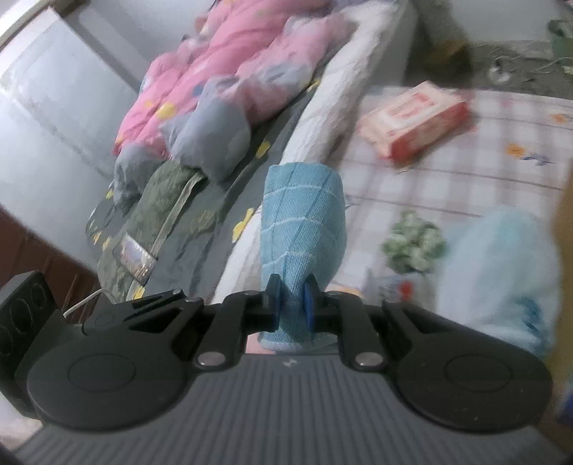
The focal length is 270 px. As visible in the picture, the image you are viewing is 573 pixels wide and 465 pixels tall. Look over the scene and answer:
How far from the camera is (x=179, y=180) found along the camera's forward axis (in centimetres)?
72.9

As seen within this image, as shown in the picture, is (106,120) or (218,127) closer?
(218,127)

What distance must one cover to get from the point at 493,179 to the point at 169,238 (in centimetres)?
72.9

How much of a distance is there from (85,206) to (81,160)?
1.590 feet

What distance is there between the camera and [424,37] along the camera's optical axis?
1295 millimetres

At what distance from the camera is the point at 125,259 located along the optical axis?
655mm

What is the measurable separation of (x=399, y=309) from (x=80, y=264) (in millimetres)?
3016

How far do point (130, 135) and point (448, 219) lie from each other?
61.52 inches

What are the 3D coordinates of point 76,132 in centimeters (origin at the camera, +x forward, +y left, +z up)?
(201.6, 223.0, 93.2)

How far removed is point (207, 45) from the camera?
126.6 cm

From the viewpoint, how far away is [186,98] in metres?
1.105

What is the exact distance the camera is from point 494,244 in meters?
0.196

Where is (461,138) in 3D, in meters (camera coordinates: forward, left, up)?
(0.379, -0.297, 0.143)

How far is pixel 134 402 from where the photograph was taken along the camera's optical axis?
0.128 feet

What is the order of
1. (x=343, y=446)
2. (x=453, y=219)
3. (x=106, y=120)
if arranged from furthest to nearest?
(x=106, y=120), (x=453, y=219), (x=343, y=446)

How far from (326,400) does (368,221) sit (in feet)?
1.245

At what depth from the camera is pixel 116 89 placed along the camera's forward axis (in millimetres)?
2279

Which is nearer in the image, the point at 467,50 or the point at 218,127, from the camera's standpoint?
the point at 218,127

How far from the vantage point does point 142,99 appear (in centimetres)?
130.8

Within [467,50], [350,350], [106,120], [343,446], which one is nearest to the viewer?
[343,446]

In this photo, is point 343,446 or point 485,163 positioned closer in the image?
point 343,446

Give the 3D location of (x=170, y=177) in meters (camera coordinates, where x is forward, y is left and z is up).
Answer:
(0.746, 0.362, 0.134)

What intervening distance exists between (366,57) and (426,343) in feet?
2.539
